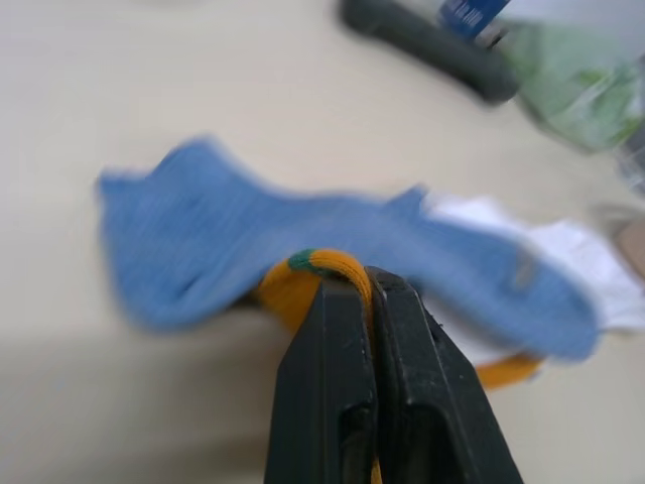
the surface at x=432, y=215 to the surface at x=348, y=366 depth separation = 153 mm
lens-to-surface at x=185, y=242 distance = 140 mm
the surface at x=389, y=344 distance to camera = 66 mm
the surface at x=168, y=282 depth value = 131 mm
